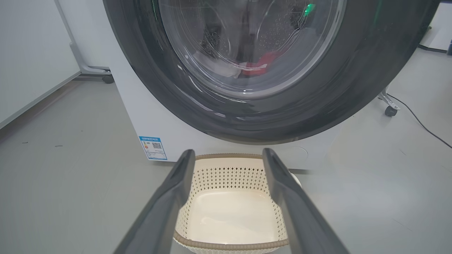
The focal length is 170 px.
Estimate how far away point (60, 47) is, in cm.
84.5
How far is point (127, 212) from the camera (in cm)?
47.4
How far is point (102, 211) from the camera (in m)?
0.471
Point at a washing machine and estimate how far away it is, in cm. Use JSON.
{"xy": [212, 83], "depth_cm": 37.1}
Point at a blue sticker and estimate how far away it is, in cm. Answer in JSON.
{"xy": [151, 143], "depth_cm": 52.5}
